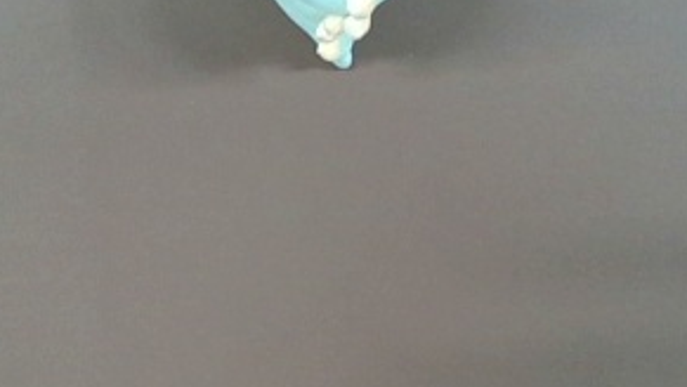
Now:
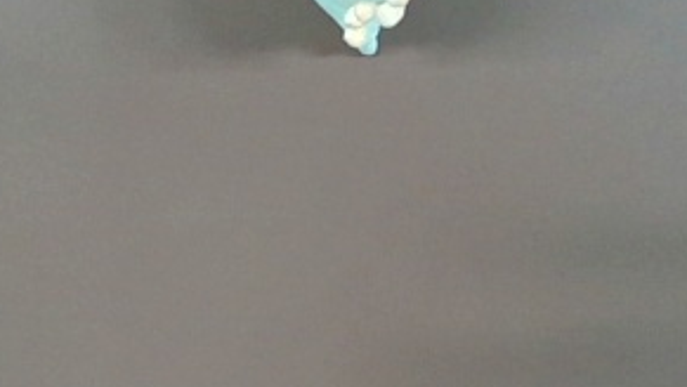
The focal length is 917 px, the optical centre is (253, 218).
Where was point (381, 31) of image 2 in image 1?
[354, 44]
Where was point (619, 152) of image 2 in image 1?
[596, 158]
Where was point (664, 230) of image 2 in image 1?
[644, 234]
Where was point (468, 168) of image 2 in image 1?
[446, 178]
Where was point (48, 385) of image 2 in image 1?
out of view
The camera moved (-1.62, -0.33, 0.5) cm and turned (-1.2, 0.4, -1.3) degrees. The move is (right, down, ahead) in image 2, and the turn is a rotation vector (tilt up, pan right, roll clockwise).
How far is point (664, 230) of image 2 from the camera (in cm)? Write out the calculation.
Same point in image 1: (644, 234)
Lens distortion: small
With the camera's turn undone = (644, 234) rotated by (1.2, -0.4, 1.3) degrees = (636, 224)
Disparity in x = 636 - 664 = -28 px
Pixels from centre = 636 - 253 = 383 px
Depth = (focal length * move right - pixels from centre * move ahead) / disparity = (917 * (-1.62) - 383 * 0.5) / (-28) = (-1485.54 - 191.5) / (-28) = -1677.04 / (-28) = 59.9 cm
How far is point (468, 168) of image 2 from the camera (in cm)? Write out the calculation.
Same point in image 1: (446, 178)
Lens distortion: small
With the camera's turn undone = (446, 178) rotated by (1.2, -0.4, 1.3) degrees = (441, 163)
Disparity in x = 441 - 468 = -27 px
Pixels from centre = 441 - 253 = 188 px
Depth = (focal length * move right - pixels from centre * move ahead) / disparity = (917 * (-1.62) - 188 * 0.5) / (-27) = (-1485.54 - 94) / (-27) = -1579.54 / (-27) = 58.5 cm
